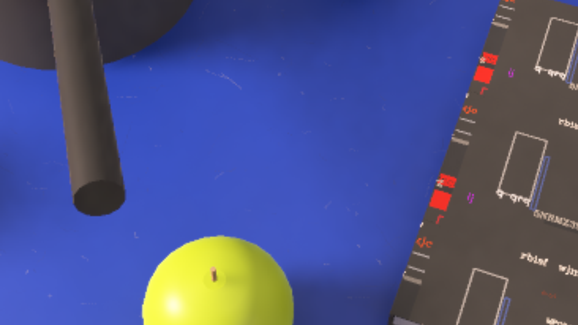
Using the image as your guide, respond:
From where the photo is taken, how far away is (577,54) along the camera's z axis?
1.938ft

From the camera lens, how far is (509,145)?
55.5cm

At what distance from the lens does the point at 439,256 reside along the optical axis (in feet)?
1.70

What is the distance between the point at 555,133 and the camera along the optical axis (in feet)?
1.83

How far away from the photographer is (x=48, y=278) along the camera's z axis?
0.53 metres
